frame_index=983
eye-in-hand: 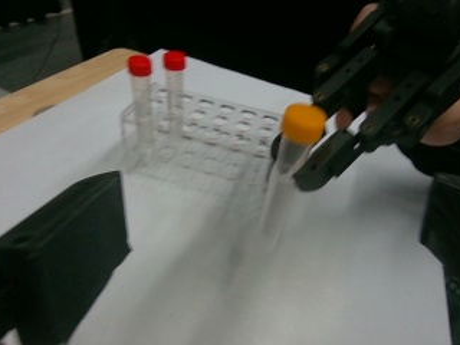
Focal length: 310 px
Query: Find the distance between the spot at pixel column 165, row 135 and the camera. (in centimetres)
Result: 30.4 cm
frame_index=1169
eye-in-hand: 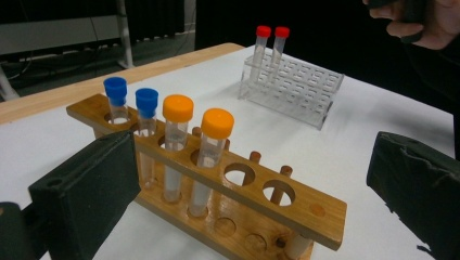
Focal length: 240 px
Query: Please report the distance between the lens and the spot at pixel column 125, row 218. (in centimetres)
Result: 22.1 cm
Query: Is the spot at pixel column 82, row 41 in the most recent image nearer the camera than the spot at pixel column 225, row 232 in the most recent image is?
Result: no
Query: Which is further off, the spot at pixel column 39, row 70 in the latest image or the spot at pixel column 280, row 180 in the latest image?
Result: the spot at pixel column 39, row 70 in the latest image
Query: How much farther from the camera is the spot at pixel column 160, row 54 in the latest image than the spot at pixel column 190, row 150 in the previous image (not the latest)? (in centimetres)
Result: 184.9 cm
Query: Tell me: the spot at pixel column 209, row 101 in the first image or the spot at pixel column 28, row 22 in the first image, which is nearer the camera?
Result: the spot at pixel column 209, row 101 in the first image
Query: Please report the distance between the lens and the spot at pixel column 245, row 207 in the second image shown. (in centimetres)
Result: 23.1 cm
